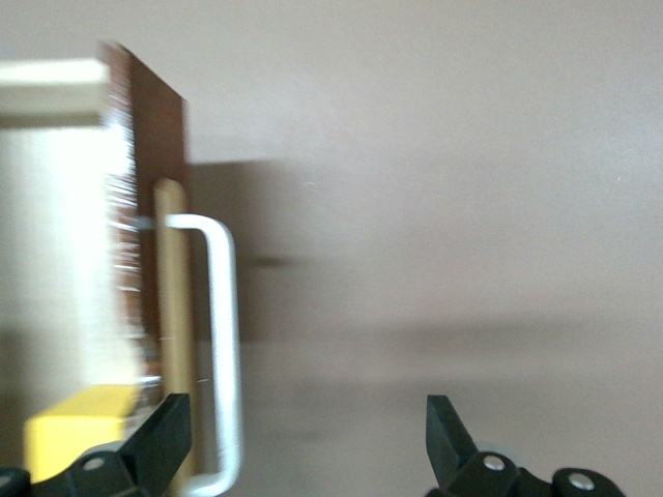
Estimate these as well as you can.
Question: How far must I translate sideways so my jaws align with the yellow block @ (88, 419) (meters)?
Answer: Left: 0.13 m.

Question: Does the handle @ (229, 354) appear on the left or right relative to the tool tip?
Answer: Left.

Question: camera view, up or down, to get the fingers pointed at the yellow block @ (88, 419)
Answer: Down.

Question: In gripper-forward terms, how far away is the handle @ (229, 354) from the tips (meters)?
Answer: 0.07 m.

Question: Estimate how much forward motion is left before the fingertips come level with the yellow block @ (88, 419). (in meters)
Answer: 0.05 m.

